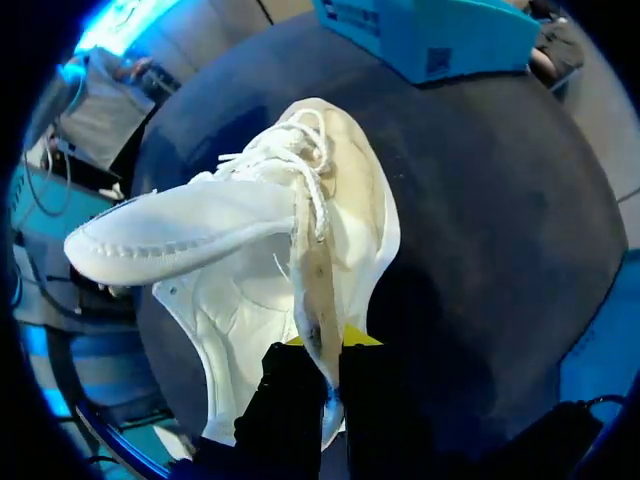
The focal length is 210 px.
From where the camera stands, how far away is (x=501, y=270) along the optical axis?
156 millimetres

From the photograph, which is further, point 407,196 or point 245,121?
point 245,121

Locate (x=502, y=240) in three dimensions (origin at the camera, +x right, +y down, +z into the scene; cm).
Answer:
(16.7, -0.5, 16.0)

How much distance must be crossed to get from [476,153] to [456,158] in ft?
0.10

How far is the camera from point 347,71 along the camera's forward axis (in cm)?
23.9

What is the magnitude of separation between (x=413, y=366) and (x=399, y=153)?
21.3cm

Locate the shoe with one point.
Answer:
(251, 301)

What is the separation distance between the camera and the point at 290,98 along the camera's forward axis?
0.827ft

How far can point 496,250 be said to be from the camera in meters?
0.16

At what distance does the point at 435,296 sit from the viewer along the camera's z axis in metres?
0.17

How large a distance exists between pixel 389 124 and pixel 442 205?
0.366ft

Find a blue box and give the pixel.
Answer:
(430, 34)

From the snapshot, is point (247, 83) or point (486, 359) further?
point (247, 83)

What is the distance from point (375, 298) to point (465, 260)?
0.09 m

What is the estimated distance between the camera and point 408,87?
21.1 centimetres

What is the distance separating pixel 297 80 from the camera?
0.26 meters

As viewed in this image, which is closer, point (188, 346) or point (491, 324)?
point (491, 324)

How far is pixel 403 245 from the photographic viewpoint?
18.5 cm

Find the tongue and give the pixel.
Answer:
(171,235)

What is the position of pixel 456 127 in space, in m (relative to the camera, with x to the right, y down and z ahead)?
(0.143, -0.139, 0.188)
